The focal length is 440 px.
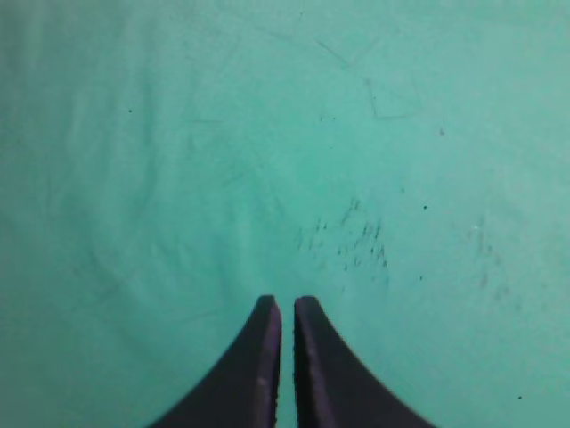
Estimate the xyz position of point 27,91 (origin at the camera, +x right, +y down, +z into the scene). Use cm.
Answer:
(-19.0, -7.9, 32.3)

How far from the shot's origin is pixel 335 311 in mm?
258

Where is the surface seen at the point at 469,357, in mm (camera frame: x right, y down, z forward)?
(102, 88, 245)

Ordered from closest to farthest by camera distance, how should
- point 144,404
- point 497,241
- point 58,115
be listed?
point 144,404 < point 497,241 < point 58,115

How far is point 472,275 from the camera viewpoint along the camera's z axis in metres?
0.260

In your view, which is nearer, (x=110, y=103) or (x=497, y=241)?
(x=497, y=241)

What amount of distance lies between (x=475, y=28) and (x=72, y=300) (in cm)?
32.7

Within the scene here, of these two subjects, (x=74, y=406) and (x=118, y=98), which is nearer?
(x=74, y=406)

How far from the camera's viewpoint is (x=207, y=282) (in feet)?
0.877

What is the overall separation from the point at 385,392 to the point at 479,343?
202 millimetres

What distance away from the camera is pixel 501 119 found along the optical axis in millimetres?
292

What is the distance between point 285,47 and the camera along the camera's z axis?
323 mm

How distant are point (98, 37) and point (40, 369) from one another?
0.236m

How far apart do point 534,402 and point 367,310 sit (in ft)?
0.322

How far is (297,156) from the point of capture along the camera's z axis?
0.293 m

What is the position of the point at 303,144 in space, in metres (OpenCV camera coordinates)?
(0.011, -0.037, 0.296)

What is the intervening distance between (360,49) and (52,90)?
22.6 centimetres

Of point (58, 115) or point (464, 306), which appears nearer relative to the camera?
point (464, 306)

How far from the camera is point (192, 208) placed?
284mm

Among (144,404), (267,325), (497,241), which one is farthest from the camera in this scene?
(497,241)

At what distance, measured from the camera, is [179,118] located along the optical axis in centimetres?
30.8

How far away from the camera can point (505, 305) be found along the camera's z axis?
25.3cm

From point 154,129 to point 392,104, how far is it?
0.166 m
